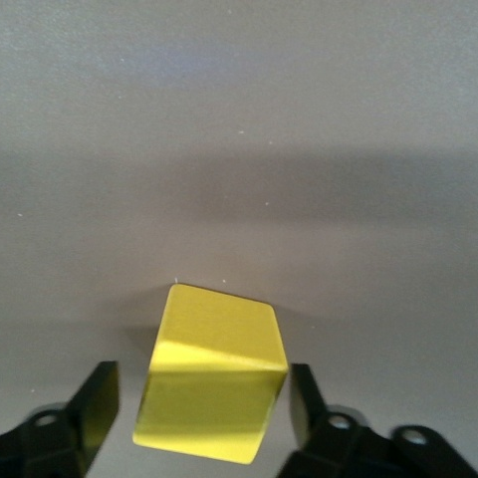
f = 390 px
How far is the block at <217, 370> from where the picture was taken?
14.3 centimeters
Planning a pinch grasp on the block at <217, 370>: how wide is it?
5.0 centimeters
